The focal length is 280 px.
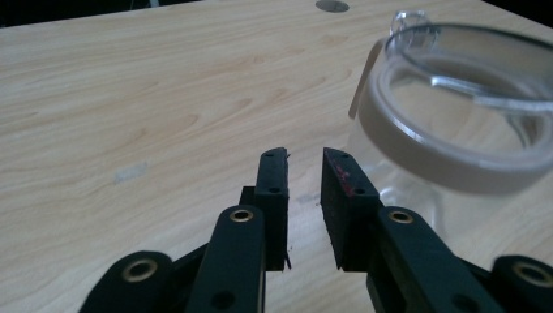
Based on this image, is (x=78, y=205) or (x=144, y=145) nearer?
(x=78, y=205)

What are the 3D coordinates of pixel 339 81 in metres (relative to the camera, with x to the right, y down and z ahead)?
(0.063, -0.076, 0.285)

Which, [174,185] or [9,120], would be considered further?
[9,120]

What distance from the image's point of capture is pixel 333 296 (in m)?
0.15

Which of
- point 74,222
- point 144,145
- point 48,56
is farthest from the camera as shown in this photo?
point 48,56

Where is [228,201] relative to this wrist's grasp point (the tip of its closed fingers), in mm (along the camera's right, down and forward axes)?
(-41, 22, 73)

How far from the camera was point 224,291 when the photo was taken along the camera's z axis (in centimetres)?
4.9

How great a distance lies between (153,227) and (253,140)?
0.313 feet

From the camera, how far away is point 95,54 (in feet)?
0.96

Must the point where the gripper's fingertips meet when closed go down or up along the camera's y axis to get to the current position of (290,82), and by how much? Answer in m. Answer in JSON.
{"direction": "up", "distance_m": 0.080}

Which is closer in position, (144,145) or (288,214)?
(288,214)

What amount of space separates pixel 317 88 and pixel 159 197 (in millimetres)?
174

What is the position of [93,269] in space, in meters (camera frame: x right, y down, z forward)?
(-0.100, 0.061, 0.153)

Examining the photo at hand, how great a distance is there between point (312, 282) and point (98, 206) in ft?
0.46

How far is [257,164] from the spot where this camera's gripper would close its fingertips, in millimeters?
97

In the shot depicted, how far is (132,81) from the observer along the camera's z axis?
0.873 feet

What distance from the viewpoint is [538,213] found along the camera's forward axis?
0.631 feet

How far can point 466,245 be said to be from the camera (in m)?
0.17

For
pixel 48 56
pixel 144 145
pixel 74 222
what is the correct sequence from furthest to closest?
pixel 48 56 → pixel 144 145 → pixel 74 222

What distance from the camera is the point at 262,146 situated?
22.0cm

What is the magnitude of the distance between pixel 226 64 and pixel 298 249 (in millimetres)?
207

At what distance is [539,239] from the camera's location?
18.0 cm

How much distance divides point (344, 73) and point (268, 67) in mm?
81

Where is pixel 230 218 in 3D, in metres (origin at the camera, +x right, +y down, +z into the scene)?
(-0.012, 0.015, 0.071)

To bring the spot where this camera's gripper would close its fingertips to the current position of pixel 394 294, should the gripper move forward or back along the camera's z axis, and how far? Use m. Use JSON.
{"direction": "back", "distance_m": 0.049}

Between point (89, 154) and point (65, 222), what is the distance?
0.181 ft

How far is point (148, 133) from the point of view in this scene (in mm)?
222
